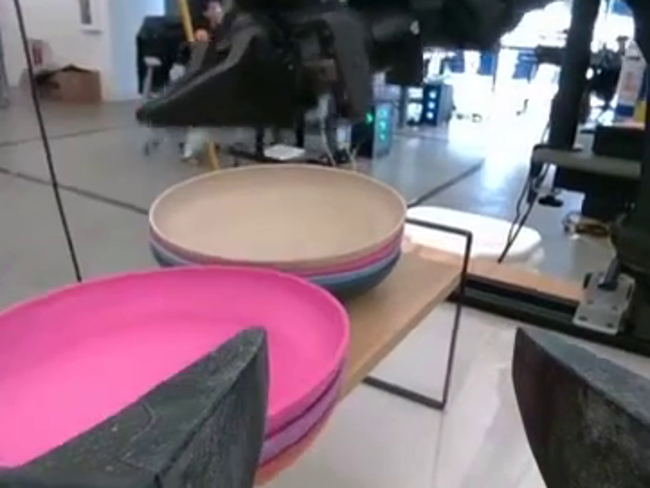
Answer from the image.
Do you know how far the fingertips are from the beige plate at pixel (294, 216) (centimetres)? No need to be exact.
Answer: 39
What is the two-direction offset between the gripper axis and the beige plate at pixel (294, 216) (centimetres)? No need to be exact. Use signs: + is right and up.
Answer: (-5, -8)
